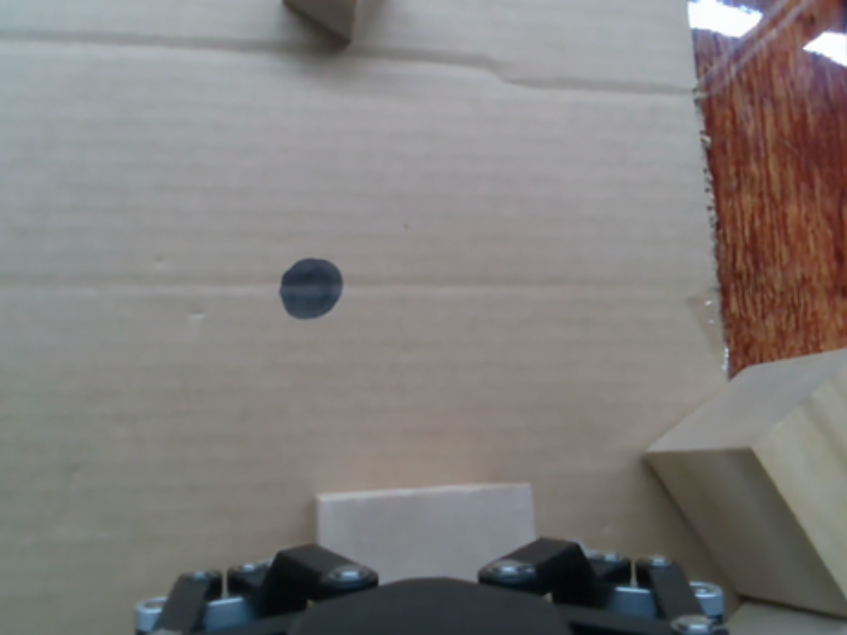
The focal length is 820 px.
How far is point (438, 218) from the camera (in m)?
0.302
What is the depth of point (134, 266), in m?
0.281
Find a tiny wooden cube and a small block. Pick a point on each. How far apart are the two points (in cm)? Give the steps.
Tiny wooden cube: at (805, 474), depth: about 24.5 cm
Small block: at (430, 531), depth: about 22.5 cm
Offset across the image: about 11.1 cm
Depth offset = 24.5 - 22.5 = 2.0 cm
Straight-line distance = sqrt(offset across the image^2 + depth offset^2) = sqrt(11.1^2 + 2.0^2) = 11.3 cm
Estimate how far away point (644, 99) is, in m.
0.328
